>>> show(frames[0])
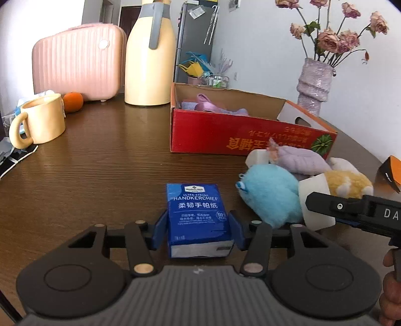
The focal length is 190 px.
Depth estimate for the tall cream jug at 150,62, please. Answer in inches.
15.7

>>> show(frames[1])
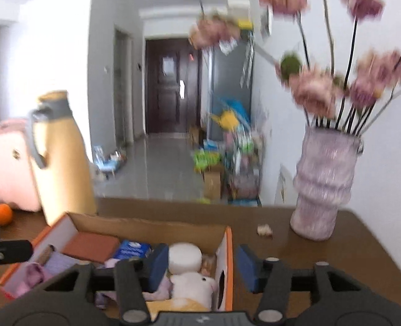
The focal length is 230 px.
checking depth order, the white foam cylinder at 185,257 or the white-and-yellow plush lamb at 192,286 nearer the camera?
white-and-yellow plush lamb

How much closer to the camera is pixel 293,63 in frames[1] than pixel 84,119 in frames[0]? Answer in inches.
2.2

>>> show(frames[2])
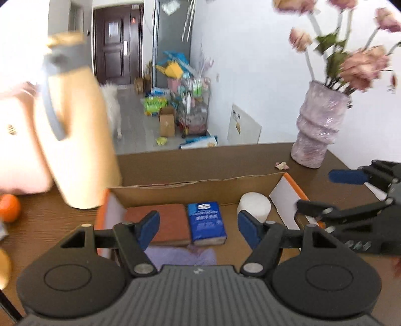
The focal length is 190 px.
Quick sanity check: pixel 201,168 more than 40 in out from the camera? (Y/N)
N

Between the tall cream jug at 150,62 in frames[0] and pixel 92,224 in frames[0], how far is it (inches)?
15.7

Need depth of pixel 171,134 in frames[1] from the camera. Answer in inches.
187.5

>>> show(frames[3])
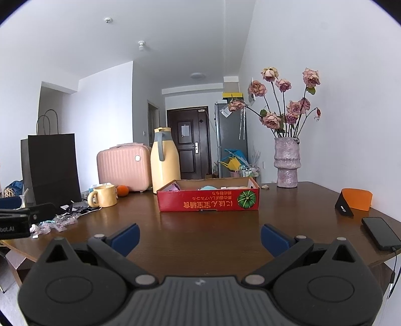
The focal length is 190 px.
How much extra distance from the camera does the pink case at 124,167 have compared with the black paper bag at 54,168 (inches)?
12.0

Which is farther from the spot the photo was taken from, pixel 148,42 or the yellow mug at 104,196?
pixel 148,42

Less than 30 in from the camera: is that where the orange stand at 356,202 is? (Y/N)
Y

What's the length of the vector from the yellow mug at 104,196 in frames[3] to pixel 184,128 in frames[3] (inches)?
181.3

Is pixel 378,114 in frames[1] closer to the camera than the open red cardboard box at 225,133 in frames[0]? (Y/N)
N

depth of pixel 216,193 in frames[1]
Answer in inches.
84.8

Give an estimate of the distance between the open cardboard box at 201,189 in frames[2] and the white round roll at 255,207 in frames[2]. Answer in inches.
3.9

